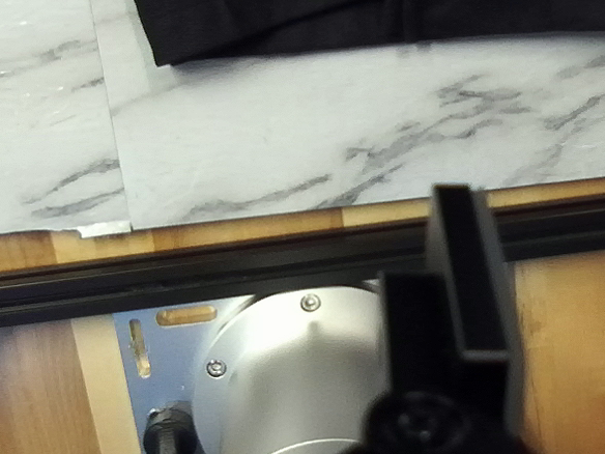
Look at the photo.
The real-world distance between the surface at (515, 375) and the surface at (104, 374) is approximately 438 mm.
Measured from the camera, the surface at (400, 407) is 107 mm away.
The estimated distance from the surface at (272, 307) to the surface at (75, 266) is 93 mm.
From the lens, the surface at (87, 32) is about 465 mm away.
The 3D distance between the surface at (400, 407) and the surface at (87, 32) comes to 385 mm.
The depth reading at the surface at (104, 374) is 532 mm.
